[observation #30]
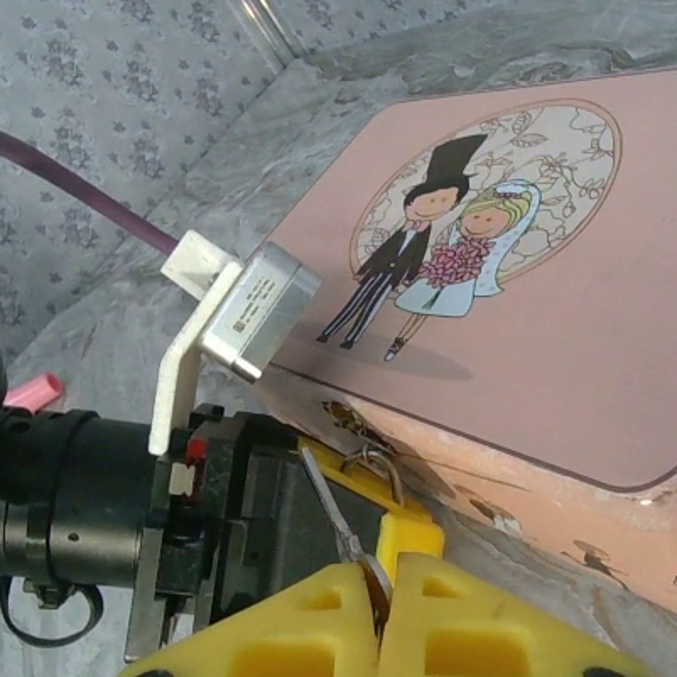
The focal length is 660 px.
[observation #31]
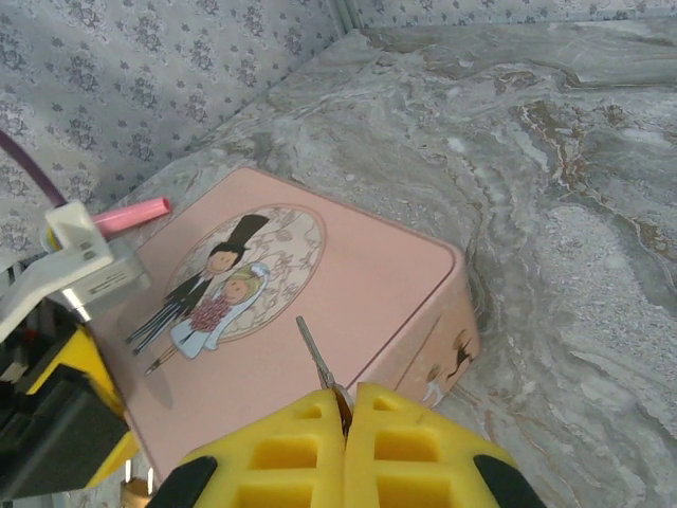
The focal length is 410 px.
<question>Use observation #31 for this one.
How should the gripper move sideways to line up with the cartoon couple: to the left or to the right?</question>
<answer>Left.</answer>
